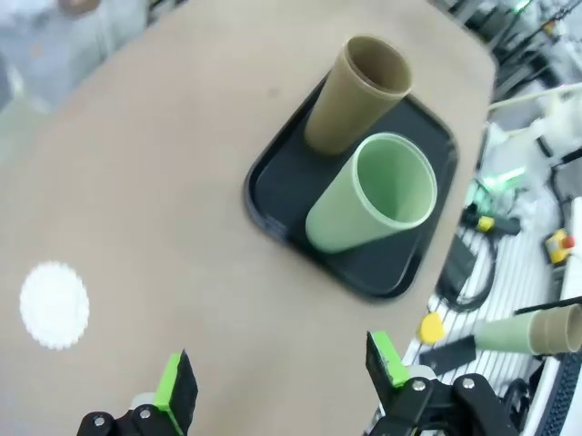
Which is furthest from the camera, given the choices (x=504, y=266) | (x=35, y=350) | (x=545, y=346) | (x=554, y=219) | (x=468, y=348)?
(x=554, y=219)

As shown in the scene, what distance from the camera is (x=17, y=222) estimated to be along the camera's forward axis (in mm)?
318

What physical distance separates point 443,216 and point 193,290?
15.15 inches

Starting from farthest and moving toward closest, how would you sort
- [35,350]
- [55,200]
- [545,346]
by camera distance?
[545,346], [55,200], [35,350]

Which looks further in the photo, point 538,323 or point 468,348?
point 468,348

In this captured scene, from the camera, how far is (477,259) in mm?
668

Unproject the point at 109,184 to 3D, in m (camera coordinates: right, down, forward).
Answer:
(-0.217, -0.049, 0.364)

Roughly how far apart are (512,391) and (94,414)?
803 millimetres

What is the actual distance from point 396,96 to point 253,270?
9.88 inches

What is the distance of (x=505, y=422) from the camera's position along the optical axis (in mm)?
67

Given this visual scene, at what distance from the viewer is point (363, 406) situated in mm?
373

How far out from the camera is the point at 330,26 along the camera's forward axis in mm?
529

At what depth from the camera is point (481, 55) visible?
0.667 metres

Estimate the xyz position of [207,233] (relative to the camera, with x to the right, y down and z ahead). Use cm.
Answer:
(-9.2, 1.1, 38.3)

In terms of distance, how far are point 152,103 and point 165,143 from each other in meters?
0.069

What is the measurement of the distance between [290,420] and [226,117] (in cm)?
39.7

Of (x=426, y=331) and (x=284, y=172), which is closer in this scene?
(x=284, y=172)

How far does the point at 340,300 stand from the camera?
0.405m

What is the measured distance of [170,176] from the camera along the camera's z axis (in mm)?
387

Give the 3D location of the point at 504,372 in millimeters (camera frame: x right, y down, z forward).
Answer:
(522, 355, 608)

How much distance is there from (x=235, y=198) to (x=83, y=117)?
0.243 metres

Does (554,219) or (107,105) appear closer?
(107,105)

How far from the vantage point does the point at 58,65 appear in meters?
0.493
